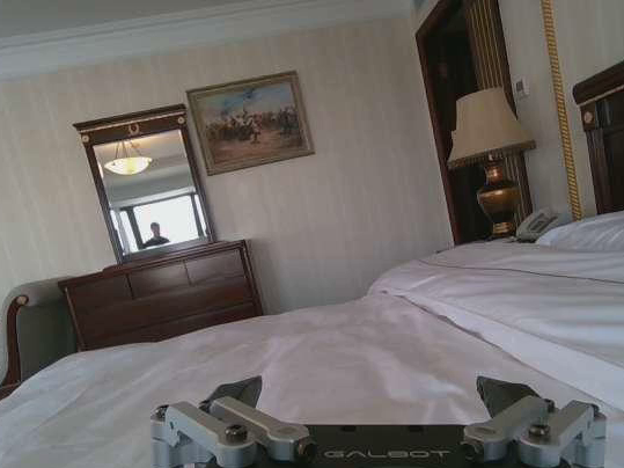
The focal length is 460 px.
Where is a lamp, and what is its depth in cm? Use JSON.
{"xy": [489, 133], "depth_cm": 210.2}
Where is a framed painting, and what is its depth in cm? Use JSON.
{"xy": [250, 121], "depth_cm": 323.4}
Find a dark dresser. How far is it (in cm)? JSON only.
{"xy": [188, 290], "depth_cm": 283.6}
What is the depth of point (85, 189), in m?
3.111
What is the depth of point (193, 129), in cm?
318.0
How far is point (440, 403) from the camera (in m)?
0.562
